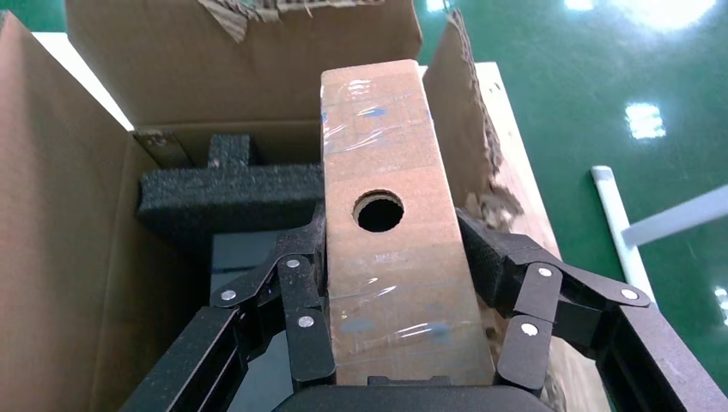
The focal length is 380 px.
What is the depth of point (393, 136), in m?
0.158
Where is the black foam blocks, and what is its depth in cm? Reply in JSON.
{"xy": [223, 194], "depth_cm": 36.7}
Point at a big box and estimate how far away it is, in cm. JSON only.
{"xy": [52, 215], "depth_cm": 25.8}
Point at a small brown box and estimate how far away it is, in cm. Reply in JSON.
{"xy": [391, 258], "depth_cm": 13.6}
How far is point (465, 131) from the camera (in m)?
0.265
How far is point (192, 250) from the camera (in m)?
0.451
